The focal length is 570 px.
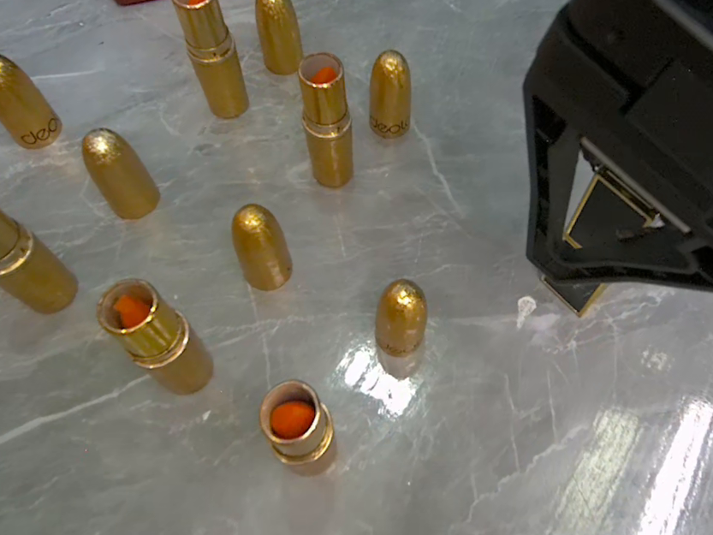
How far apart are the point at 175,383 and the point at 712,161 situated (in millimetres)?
181

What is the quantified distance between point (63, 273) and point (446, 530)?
166 millimetres

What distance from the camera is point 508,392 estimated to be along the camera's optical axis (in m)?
0.22

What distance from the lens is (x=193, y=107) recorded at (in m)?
0.28

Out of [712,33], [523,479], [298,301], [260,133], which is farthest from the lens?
[260,133]

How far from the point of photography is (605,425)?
210 millimetres

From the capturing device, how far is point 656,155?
99 mm

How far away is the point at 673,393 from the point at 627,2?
0.18 m

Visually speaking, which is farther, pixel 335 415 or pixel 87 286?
pixel 87 286

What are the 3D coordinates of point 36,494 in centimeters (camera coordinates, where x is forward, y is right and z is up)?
(21.4, -10.5, -7.1)

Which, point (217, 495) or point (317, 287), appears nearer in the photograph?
point (217, 495)

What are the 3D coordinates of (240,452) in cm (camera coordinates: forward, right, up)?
(21.5, -4.0, -6.1)

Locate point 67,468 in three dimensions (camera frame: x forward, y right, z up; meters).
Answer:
(0.217, -0.097, -0.064)

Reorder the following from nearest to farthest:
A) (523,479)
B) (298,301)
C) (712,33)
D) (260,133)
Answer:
(712,33)
(523,479)
(298,301)
(260,133)

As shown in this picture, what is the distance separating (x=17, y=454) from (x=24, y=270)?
60 mm

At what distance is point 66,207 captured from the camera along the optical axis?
0.855ft

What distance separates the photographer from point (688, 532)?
0.19 metres

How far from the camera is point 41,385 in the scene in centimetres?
22.9

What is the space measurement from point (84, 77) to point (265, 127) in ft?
0.29

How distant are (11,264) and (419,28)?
0.21 metres

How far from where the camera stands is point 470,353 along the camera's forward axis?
8.86 inches

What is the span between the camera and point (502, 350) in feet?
0.74

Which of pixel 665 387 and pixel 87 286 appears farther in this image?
pixel 87 286
